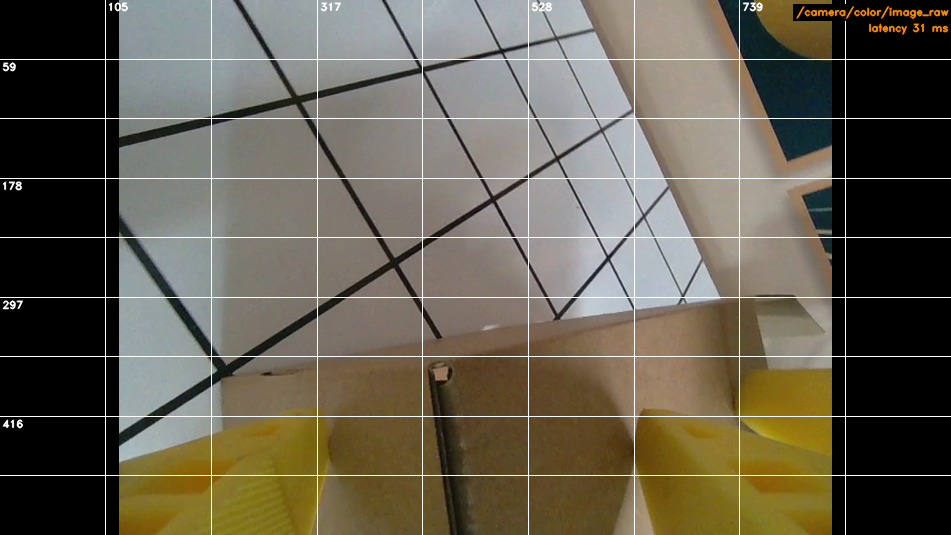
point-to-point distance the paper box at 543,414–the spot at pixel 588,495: 1.9 cm
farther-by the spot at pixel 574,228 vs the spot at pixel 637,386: 27.4 cm
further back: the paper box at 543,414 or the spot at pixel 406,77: the spot at pixel 406,77
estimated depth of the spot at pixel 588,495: 8.2 cm
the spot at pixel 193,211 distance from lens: 18.7 cm
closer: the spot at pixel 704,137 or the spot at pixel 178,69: the spot at pixel 178,69
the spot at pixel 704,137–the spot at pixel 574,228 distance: 26.4 cm
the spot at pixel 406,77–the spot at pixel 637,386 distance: 25.5 cm
